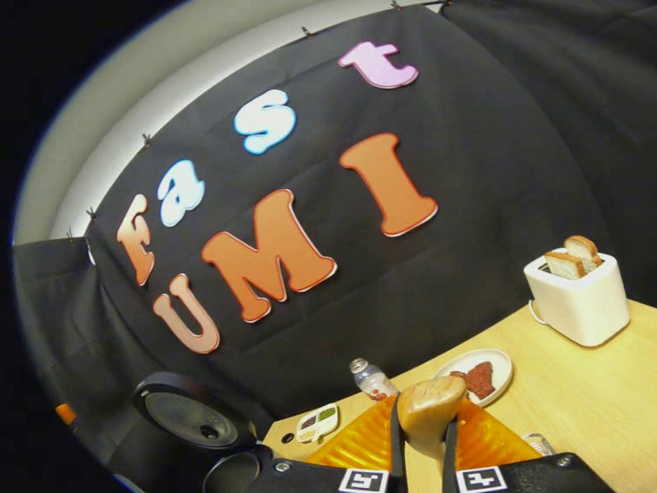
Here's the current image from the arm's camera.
**Question:** Can you tell me whether the wooden spoon seen at 430,404 or the white toaster seen at 577,299 is closer to the camera?
**Answer:** Comparing the wooden spoon seen at 430,404 with the white toaster seen at 577,299, the nearer to the camera is the wooden spoon.

**Question:** What's the range from the camera to the small bottle seen at 371,379?
**Answer:** In this image, the depth of the small bottle seen at 371,379 is roughly 18.9 inches.

**Question:** How far does point 519,306 lie from the point of view of this shot?
**Answer:** The camera is separated from point 519,306 by 23.8 inches.

**Question:** Is it more than 45 inches from the camera to point 352,160?
**Answer:** no

